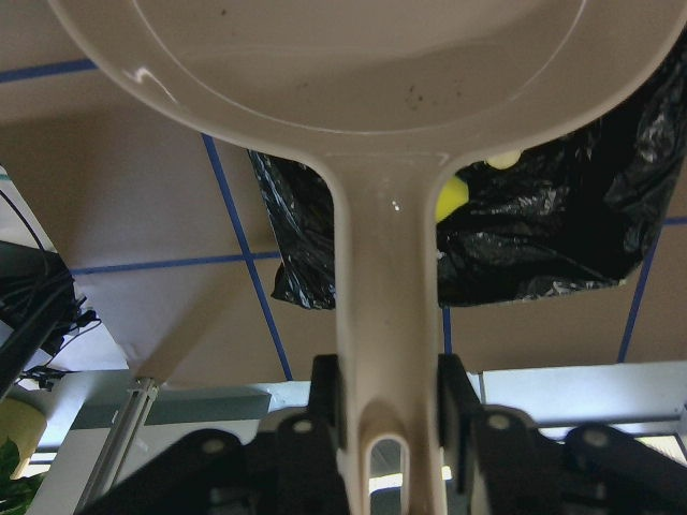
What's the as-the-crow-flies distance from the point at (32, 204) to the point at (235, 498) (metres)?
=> I get 0.597 m.
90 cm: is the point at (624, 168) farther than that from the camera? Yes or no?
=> no
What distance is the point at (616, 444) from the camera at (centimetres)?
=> Looks like 10.0 cm.
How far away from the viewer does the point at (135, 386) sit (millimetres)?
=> Its depth is about 757 mm.
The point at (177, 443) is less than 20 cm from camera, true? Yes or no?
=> yes
